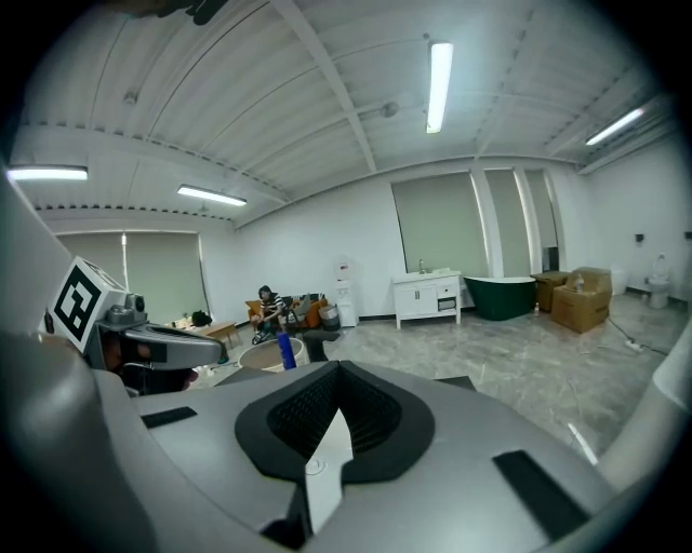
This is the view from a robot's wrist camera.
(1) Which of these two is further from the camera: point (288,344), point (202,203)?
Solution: point (202,203)
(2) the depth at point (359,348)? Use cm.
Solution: 207
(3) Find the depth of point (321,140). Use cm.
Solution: 176
